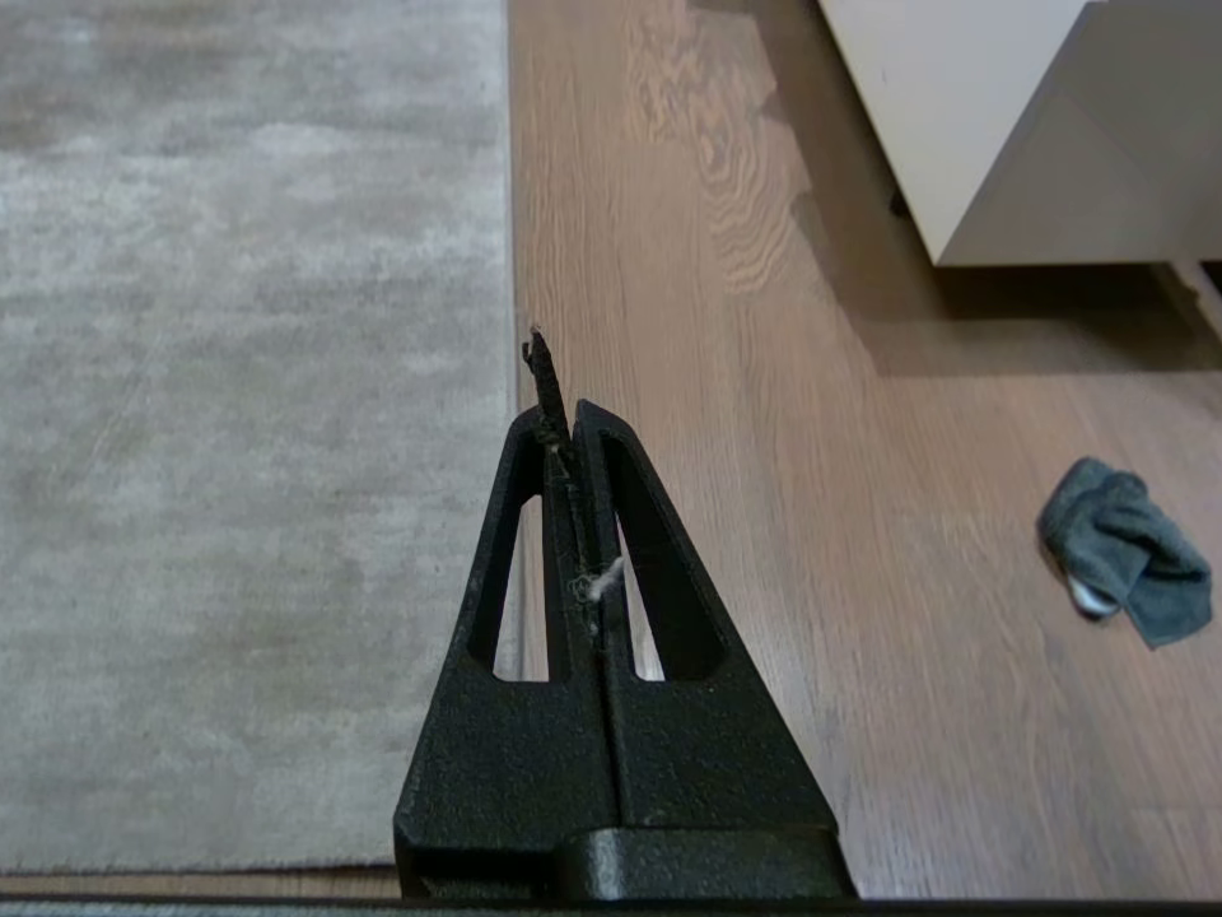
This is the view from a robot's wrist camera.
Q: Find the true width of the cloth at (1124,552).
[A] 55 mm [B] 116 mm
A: B
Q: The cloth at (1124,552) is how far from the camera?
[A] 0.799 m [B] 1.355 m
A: A
